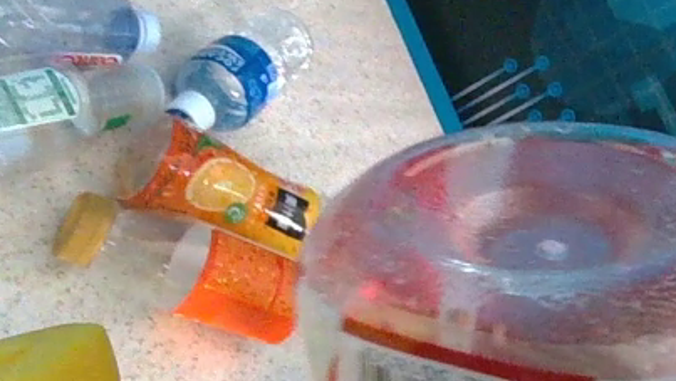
[request] Where is the white label seen at <32, 98> left-right relative to the gripper fingers, and how far in inches?
[reply] left 8.5 inches
[request] Does the TCP fall short of the white label seen at <32, 98> after 6.5 inches along its heading? Write 1 for yes and 0 for no.
[reply] 1
